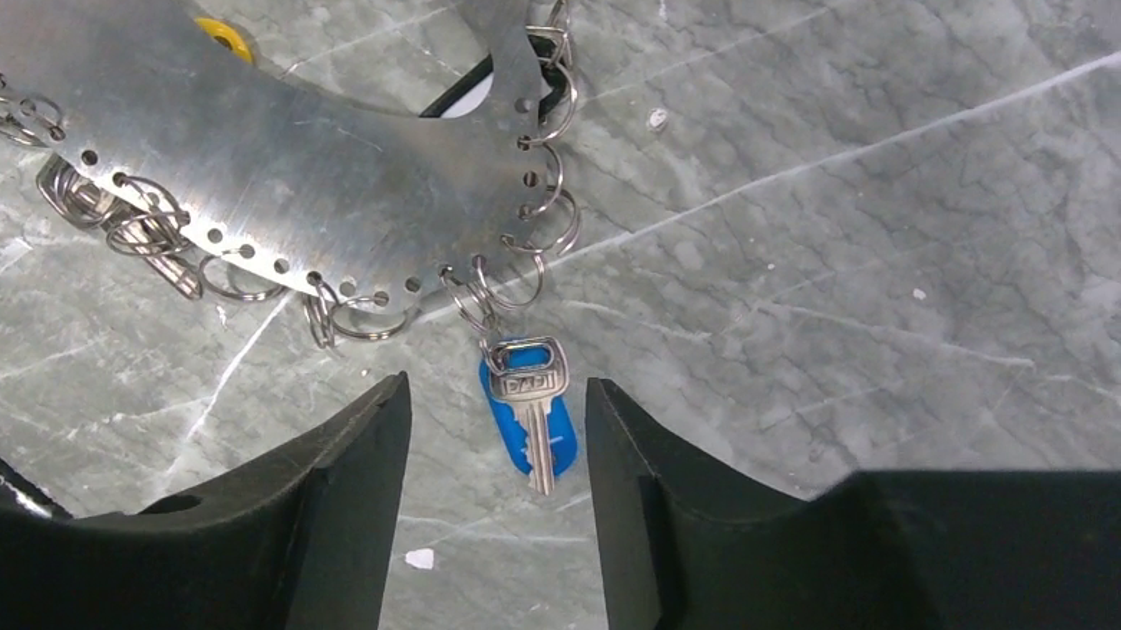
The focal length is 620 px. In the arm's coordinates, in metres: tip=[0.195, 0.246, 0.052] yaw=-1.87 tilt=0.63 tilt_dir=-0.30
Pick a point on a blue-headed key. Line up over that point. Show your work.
Blue-headed key: at (523, 379)
Going straight down, the gripper lands at: (506, 338)
Error right in the picture: about 0.005 m
Error up in the picture: about -0.013 m
Picture right, in the arm's axes = (cos(yaw), sin(yaw)) = (cos(-1.87), sin(-1.87)) = (-0.295, -0.956)
Picture up, in the arm's axes = (-sin(yaw), cos(yaw)) = (0.956, -0.295)
Move = error right * picture right + error up * picture up = 0.005 * (-0.295, -0.956) + (-0.013) * (0.956, -0.295) = (-0.014, -0.001) m
New position = tip + move = (0.195, 0.246) + (-0.014, -0.001) = (0.181, 0.245) m
Length of the move = sqrt((-0.014)^2 + (-0.001)^2) = 0.014 m
Already lined up (within 0.02 m)? 0.014 < 0.02, so yes
